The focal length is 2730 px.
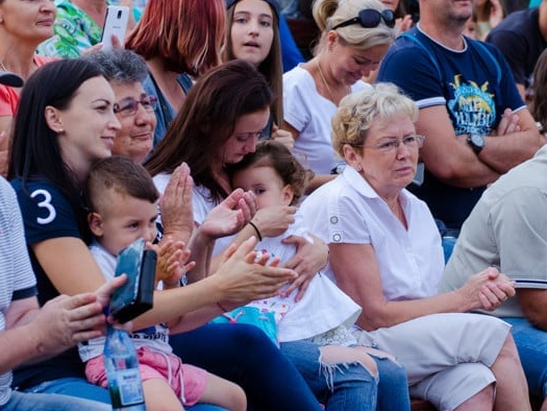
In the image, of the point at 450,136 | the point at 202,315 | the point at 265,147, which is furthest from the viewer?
the point at 450,136

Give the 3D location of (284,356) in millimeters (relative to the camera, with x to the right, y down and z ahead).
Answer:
(34, 441, 8005)

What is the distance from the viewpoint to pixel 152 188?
7.22 m

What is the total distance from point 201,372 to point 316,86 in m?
4.17

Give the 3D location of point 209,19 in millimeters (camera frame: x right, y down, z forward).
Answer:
(-229, -669, 9814)

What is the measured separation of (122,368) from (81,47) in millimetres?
4699

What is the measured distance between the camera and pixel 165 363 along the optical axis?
23.5 ft

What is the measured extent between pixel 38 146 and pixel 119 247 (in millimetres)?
345

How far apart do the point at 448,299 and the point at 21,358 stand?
3263 millimetres

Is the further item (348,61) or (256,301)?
(348,61)

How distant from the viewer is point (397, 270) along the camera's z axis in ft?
30.0

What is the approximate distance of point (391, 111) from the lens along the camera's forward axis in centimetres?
931

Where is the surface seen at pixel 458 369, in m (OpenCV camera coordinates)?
(0.60, 0.53, 8.78)

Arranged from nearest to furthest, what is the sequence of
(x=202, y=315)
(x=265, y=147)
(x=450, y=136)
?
(x=202, y=315) → (x=265, y=147) → (x=450, y=136)

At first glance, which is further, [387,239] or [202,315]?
[387,239]

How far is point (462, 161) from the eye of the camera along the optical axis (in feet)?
35.7

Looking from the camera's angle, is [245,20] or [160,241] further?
[245,20]

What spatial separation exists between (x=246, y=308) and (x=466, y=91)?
10.1ft

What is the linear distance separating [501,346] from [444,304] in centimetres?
30

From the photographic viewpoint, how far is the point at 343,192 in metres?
9.09

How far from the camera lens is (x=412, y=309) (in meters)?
9.02

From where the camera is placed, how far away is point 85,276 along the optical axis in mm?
6820

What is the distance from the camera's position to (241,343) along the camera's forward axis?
7735mm
